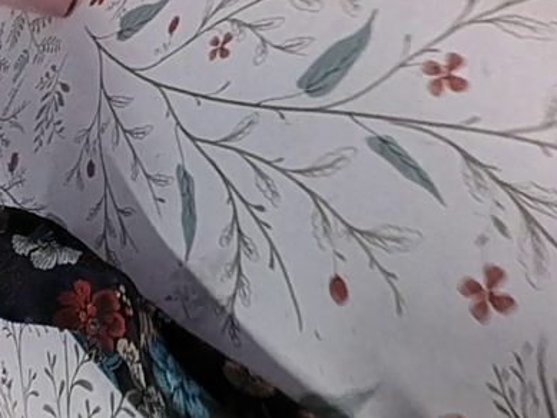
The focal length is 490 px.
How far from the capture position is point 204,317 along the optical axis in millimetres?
160

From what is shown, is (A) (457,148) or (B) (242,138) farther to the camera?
(B) (242,138)

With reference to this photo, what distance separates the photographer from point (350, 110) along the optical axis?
0.473 feet

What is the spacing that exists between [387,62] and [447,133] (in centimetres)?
3.0

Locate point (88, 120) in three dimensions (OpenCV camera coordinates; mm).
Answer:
(-89, -41, 215)

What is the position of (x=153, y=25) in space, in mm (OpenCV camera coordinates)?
(-56, -81, 203)

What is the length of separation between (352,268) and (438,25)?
77 mm

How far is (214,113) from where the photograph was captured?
17.3 centimetres

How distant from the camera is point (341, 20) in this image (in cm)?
15.2

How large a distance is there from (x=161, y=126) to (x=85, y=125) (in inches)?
2.11

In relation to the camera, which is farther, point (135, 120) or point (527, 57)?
point (135, 120)

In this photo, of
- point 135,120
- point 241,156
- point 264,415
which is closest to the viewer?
point 264,415

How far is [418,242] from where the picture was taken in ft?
0.415

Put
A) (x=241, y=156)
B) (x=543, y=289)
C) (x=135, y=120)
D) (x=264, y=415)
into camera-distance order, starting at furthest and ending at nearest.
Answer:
(x=135, y=120)
(x=241, y=156)
(x=264, y=415)
(x=543, y=289)

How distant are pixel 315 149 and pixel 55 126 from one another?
15.2 cm

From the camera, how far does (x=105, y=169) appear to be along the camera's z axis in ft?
0.659

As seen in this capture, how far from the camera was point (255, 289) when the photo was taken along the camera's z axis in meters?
0.151

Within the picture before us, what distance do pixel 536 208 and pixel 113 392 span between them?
0.541ft

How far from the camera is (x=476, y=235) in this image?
0.119m

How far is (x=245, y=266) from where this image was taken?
0.154m

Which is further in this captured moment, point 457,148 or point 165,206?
point 165,206

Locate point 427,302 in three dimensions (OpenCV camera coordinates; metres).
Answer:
(0.039, 0.025, 0.122)

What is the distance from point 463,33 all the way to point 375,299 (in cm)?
8.1
